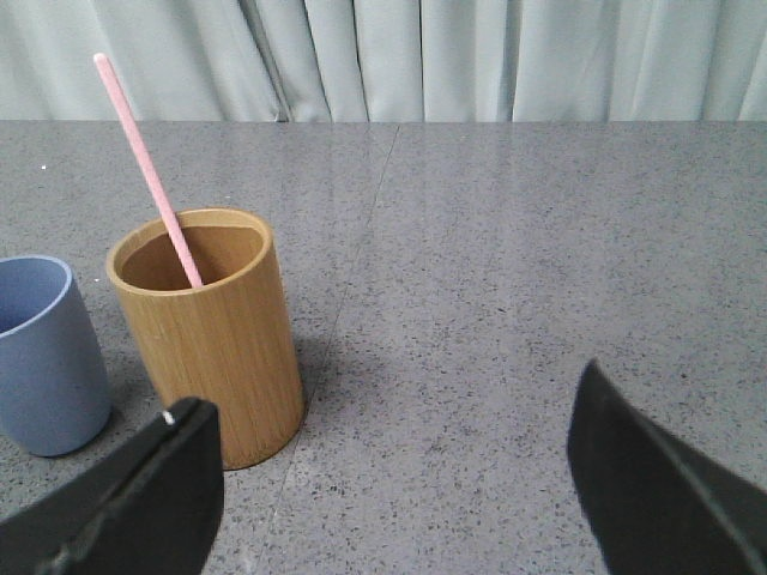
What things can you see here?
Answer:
I can see a brown cup, a blue cup, a thin pink stick, a speckled grey surface, pale vertical folds behind it and two black gripper fingers.
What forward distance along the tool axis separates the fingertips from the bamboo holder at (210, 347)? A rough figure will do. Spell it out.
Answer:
one hundred sixty-two millimetres
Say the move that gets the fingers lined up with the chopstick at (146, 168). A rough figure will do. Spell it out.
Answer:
one hundred twenty-eight millimetres left, then thirteen millimetres up
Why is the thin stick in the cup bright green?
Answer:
The stick isn't green; it's pink.
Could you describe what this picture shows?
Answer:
Two black gripper fingers reach over a speckled grey tabletop where a brown cup holding a pink stick stands beside a blue cup, with pale curtain-like folds in the background.
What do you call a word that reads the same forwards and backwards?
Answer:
It's called a palindrome.
